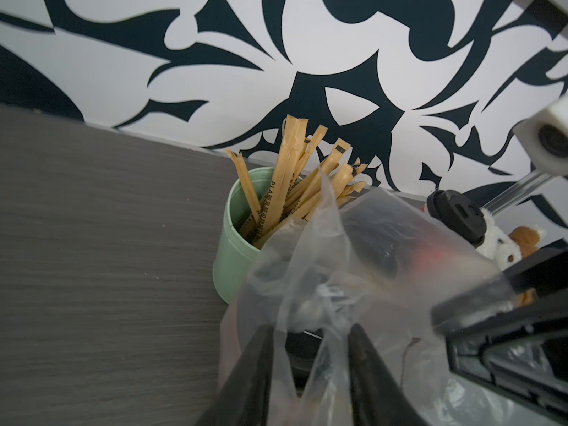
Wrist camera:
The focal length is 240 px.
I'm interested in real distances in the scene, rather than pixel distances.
How distant is pixel (528, 26) from pixel (136, 398)? Roughly is fine.
Around 0.71 meters.
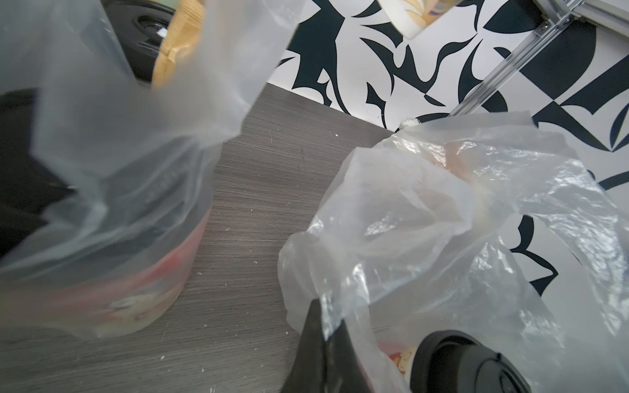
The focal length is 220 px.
How distant is pixel (234, 374) from pixel (58, 356)? Roughly is fine.
Around 0.13 meters.
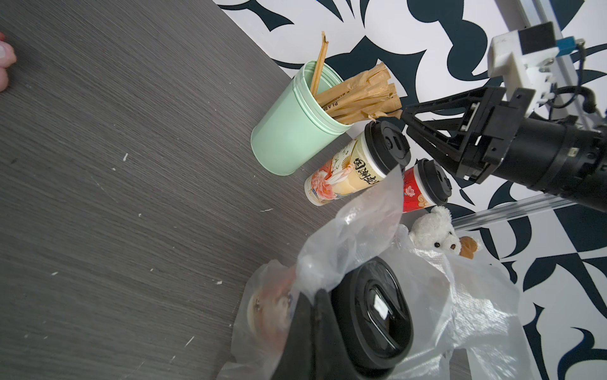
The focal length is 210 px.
How distant is pixel (184, 152) from pixel (57, 278)? Roughly is fine.
Around 0.16 meters.
